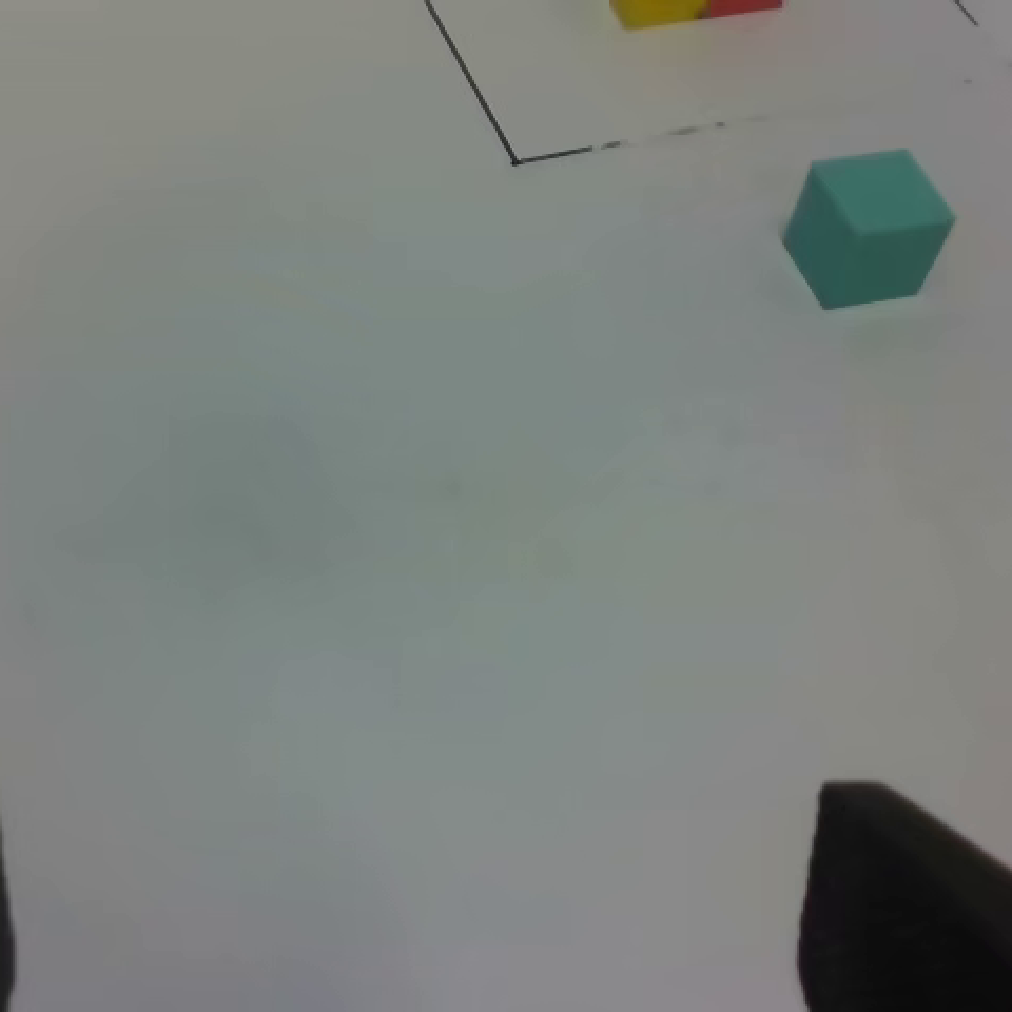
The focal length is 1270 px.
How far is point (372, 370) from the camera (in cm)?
46.3
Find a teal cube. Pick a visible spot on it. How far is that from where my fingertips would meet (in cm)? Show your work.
Where the fingertips would meet: at (420, 825), depth ≈ 12.4 cm
Teal cube: at (867, 230), depth ≈ 46.0 cm
Forward = object depth - fingertip depth = 46.0 - 12.4 = 33.6 cm
Right of the fingertips ≈ 16.9 cm
Down from the fingertips ≈ -13.1 cm
Total distance = √(forward² + right² + down²) = √(33.6² + 16.9² + (-13.1)²) = 39.8 cm
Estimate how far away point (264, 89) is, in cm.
56.2
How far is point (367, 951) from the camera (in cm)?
33.5
